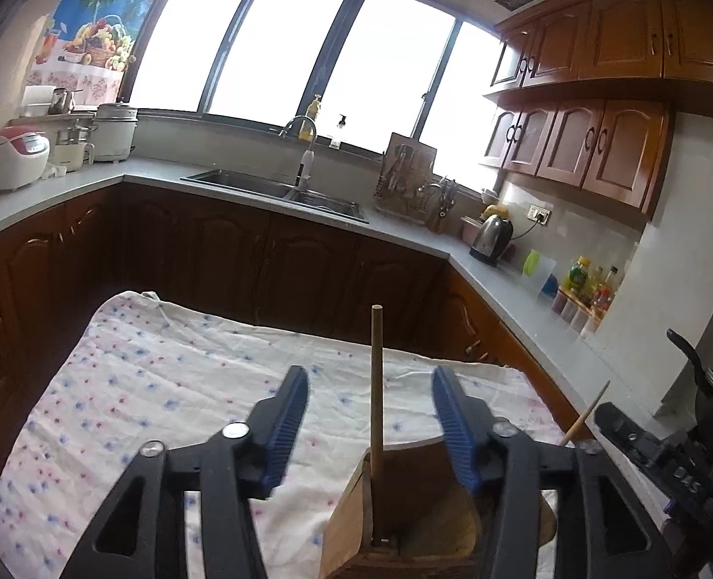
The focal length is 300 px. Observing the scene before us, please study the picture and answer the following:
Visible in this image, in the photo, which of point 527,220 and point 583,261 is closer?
point 583,261

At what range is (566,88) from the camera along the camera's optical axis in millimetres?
812

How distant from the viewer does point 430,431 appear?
0.372 meters

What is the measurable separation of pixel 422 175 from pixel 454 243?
38.2 centimetres

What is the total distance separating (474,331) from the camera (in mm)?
920

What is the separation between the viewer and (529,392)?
1.643 feet

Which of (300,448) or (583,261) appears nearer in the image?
(300,448)

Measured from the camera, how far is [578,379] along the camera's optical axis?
523 millimetres

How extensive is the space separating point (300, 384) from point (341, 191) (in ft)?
5.315

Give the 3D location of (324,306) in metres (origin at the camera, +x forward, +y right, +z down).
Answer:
(1.267, -0.133, 0.071)

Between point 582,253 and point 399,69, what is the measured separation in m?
1.458

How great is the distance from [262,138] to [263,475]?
1.728 metres

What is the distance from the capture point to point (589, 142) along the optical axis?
0.776 metres

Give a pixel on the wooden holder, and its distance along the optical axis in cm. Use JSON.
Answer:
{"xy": [351, 528], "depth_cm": 14.2}

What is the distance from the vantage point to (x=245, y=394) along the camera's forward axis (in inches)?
13.28

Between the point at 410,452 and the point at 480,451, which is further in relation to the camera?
the point at 410,452

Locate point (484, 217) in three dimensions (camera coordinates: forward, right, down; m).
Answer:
(1.492, 0.681, -0.390)

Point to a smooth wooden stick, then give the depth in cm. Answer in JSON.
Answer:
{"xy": [376, 390], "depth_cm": 14.0}

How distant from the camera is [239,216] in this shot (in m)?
1.059
